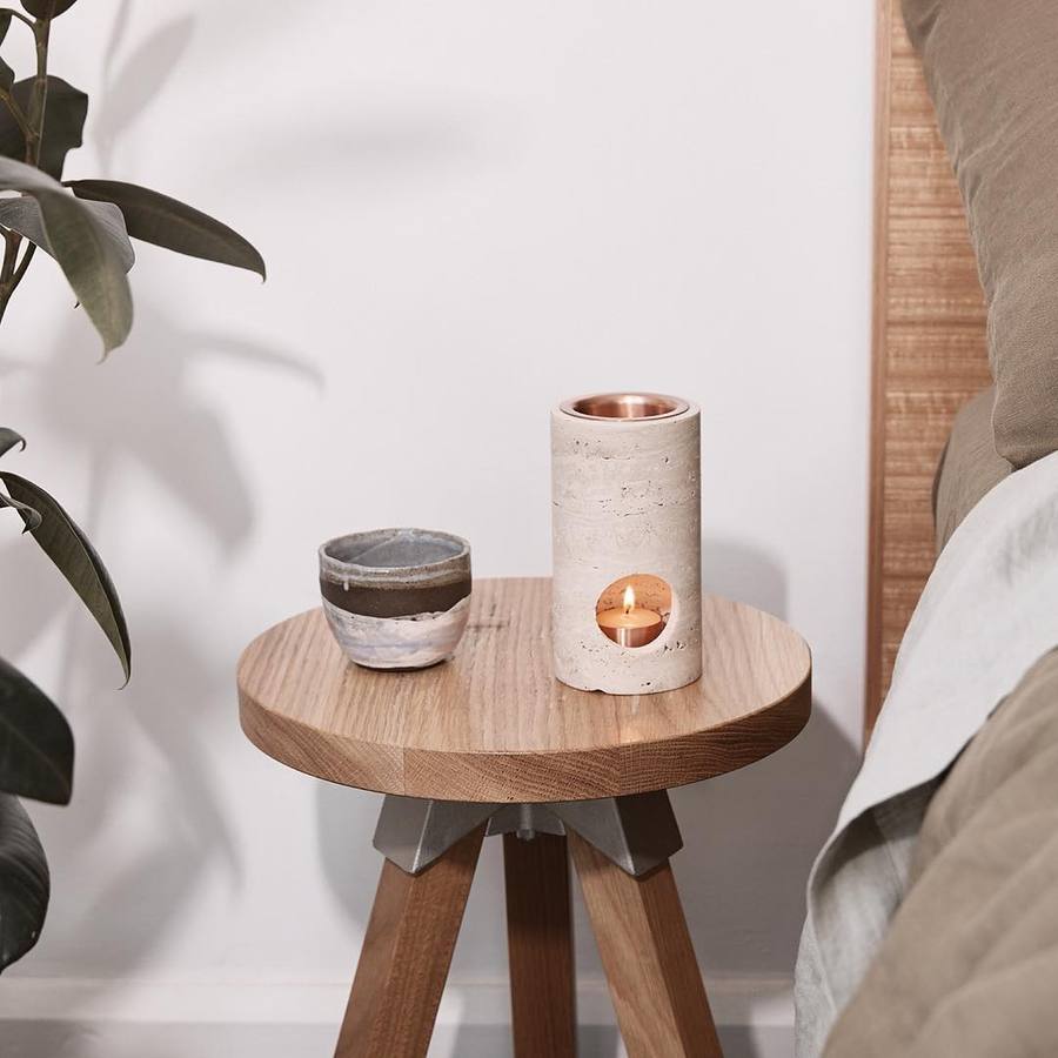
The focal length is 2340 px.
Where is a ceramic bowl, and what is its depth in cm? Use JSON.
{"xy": [396, 595], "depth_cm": 135.2}
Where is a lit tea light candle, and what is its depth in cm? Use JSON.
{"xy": [630, 622], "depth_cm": 133.6}
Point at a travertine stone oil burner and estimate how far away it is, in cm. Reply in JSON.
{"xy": [627, 543], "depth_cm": 132.1}
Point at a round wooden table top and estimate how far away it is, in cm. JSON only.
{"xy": [521, 707], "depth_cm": 132.2}
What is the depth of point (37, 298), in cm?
165.9
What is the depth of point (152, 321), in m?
1.661
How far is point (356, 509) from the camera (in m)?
1.682
